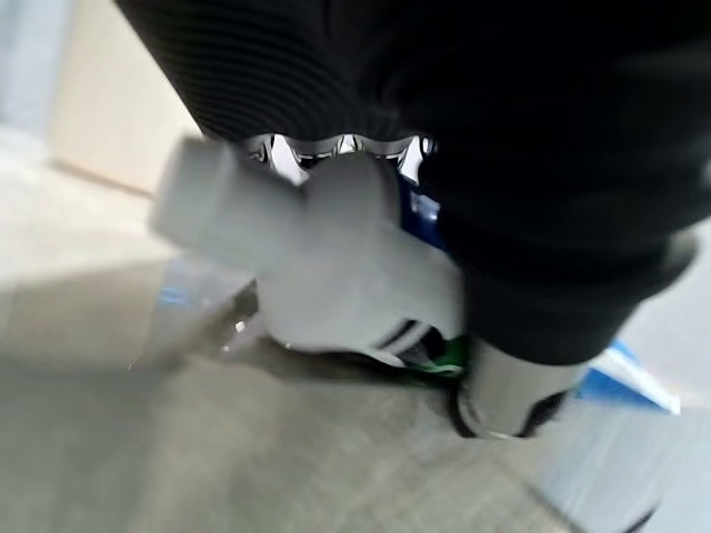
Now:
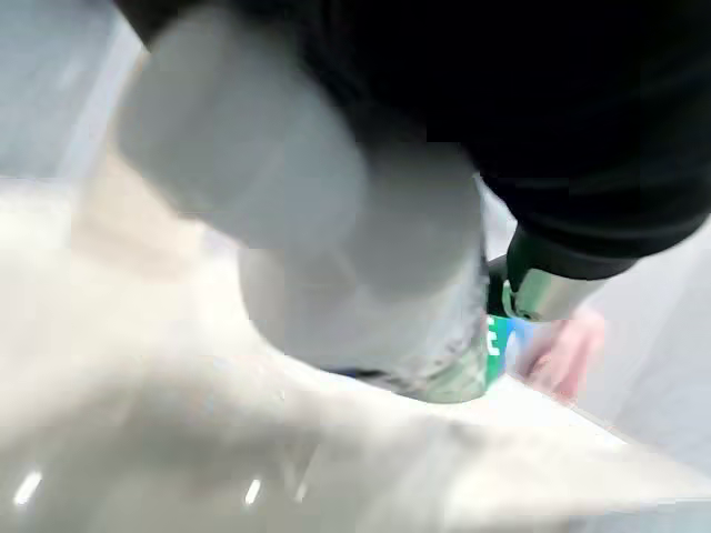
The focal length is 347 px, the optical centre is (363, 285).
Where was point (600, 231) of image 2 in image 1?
on the gripper
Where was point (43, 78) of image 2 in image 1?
out of view
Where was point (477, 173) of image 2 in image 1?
on the gripper
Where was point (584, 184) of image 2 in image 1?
on the gripper
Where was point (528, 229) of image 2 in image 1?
on the gripper
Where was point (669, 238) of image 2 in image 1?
on the gripper
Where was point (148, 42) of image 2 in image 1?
on the gripper
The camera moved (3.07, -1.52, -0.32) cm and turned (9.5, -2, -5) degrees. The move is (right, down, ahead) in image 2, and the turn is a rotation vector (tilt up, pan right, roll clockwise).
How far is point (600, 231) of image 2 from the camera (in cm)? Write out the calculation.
In image 1: it moves with the camera, so can't triangulate
Depth by eye ≈ 7.0 cm
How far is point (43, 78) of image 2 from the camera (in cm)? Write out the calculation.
In image 1: out of view, so can't triangulate
Depth by eye ≈ 39.6 cm
